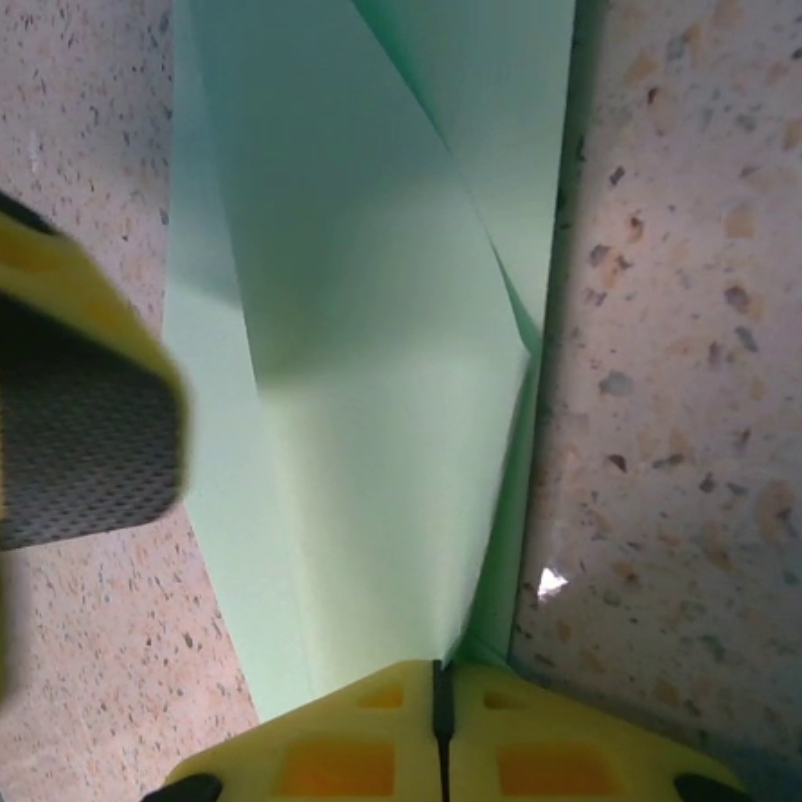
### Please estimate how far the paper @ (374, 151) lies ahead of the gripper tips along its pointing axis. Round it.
3cm

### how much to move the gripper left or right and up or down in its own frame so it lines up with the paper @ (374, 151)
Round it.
left: 1cm and up: 7cm

